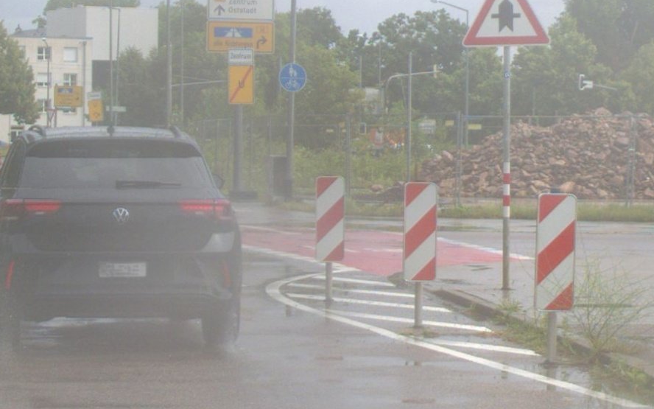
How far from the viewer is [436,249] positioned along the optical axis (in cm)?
1942

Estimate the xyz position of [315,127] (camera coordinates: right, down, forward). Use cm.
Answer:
(-10, -68, 2257)

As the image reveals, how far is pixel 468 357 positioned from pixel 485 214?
3.57 ft

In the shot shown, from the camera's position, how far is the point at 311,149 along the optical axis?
2268cm

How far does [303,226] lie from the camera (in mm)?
19400

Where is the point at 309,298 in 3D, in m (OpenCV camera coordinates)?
(-0.16, 0.83, 22.58)

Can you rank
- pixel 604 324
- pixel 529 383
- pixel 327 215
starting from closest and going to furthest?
pixel 529 383 < pixel 604 324 < pixel 327 215

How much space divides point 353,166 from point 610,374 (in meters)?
3.83

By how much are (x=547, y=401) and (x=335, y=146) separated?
12.7 feet

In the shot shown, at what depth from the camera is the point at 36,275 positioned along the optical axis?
16623mm

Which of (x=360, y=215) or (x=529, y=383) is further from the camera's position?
(x=360, y=215)

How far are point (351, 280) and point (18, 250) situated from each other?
3632mm

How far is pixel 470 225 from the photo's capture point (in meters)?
19.4

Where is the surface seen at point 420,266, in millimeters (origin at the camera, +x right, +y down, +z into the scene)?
(716, 465, 19190)

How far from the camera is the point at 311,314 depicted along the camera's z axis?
2259cm

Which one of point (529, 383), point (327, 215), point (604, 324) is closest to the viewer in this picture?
point (529, 383)

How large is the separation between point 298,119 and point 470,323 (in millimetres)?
3737

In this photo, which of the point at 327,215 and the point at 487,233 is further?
the point at 327,215

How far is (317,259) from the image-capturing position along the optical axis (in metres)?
22.6

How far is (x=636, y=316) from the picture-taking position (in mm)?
19161

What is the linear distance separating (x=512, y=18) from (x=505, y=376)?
4925 mm

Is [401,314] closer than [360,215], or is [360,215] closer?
[401,314]

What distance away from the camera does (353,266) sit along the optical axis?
19.4 meters
